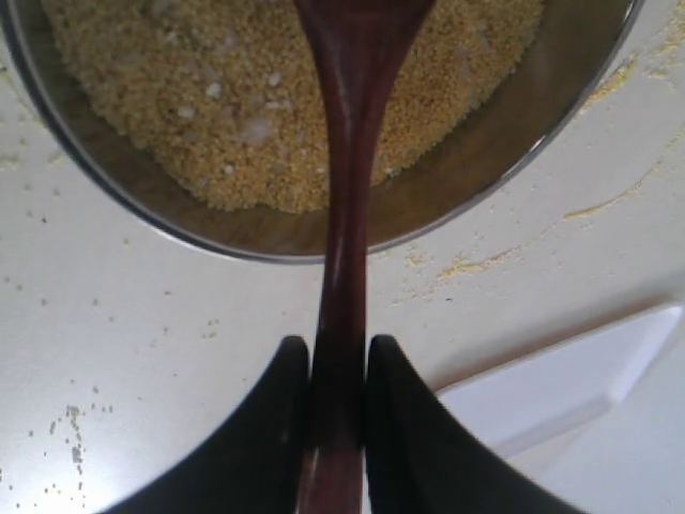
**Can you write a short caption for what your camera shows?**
A gripper holds a dark reddish-brown utensil over a round metal container of small yellow grains.

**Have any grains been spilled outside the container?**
Yes, some are scattered around it.

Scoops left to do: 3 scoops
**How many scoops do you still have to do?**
3 scoops.

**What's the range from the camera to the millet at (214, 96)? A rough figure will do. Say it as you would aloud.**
one hundred twenty-five millimetres

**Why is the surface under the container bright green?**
The surface isn't green; it's a pale, whitish colour.

